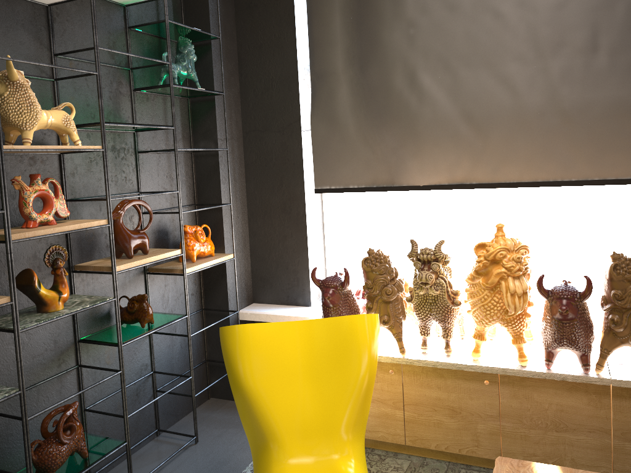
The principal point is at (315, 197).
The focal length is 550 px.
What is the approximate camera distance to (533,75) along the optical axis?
290 cm

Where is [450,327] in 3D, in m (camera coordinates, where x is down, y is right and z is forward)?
(0.63, 0.65, 2.62)

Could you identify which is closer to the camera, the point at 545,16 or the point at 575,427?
the point at 575,427

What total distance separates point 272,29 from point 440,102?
119cm

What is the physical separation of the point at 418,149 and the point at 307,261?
1017 mm

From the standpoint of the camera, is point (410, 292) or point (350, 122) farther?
point (350, 122)

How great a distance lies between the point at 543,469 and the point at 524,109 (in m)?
1.76

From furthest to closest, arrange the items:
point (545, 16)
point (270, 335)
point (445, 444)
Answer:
point (545, 16) > point (445, 444) > point (270, 335)

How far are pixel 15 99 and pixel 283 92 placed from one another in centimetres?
172

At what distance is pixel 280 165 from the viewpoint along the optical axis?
3.56 m

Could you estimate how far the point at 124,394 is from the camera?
2494 mm

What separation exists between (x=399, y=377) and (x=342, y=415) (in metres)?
0.70

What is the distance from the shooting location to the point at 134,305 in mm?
2710

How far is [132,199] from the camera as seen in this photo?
2.71 metres

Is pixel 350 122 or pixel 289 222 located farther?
pixel 289 222

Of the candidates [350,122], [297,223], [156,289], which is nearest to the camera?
[156,289]

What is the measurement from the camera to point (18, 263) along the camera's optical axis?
7.61 feet

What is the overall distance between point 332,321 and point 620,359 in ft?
4.51

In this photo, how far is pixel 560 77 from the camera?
9.35 ft

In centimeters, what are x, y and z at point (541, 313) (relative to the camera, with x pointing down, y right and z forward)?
(67, 131, 314)

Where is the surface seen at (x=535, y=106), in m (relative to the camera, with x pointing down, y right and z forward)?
(-0.48, 1.17, 2.90)

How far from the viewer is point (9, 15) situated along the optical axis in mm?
2311

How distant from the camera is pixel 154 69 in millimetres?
3136
